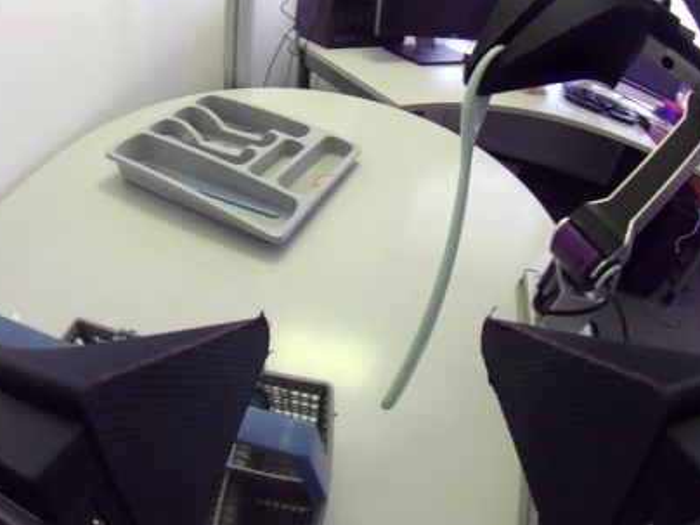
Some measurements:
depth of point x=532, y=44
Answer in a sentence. Point x=532, y=44 sits 11 cm from the camera.
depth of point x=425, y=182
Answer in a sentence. Point x=425, y=182 sits 67 cm from the camera.
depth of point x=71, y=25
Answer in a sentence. Point x=71, y=25 sits 54 cm from the camera.
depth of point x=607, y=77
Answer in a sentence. Point x=607, y=77 sits 13 cm from the camera.
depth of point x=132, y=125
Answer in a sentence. Point x=132, y=125 sits 72 cm from the camera.
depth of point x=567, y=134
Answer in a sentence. Point x=567, y=134 sits 197 cm from the camera.
